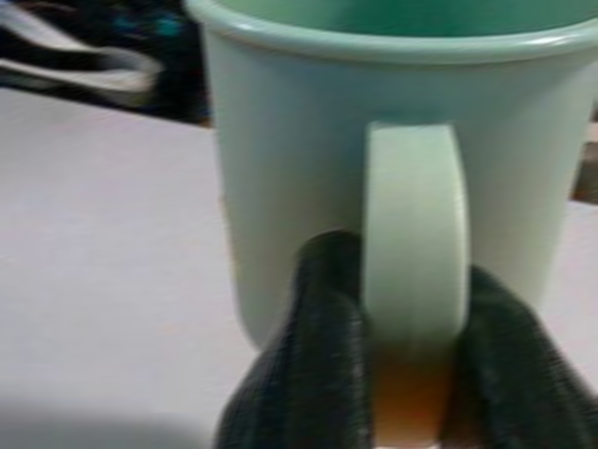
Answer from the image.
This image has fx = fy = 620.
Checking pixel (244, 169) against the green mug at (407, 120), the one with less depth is the green mug at (407, 120).
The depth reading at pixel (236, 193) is 130mm.
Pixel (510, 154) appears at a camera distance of 105mm.
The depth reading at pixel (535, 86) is 97mm.
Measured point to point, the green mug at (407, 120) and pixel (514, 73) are 18mm apart.
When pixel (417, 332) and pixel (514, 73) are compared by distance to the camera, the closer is pixel (417, 332).
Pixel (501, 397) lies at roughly 61mm from the camera.
